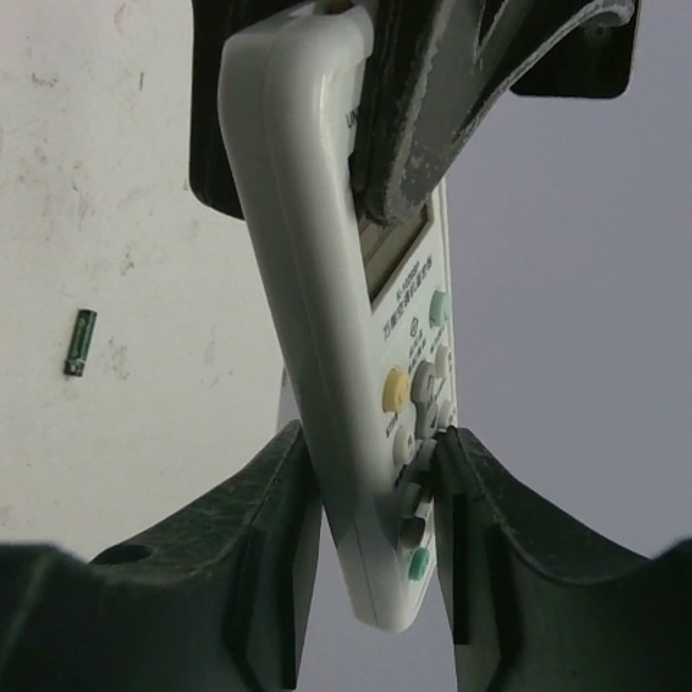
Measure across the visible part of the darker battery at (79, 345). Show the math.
True size ~ 4.3 cm
Edge pixels: (72, 375), (88, 309)
Size in pixels = sqrt((88 - 72)**2 + (375 - 309)**2) = 68 px
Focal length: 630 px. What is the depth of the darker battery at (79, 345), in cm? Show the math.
Depth = focal length * true size / size in pixels = 630 * 4.3 / 68 = 39.8 cm
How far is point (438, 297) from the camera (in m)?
0.119
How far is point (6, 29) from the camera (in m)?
0.310
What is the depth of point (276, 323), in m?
0.090
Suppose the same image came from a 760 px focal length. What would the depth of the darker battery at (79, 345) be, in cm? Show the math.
Depth = focal length * true size / size in pixels = 760 * 4.3 / 68 = 48.1 cm
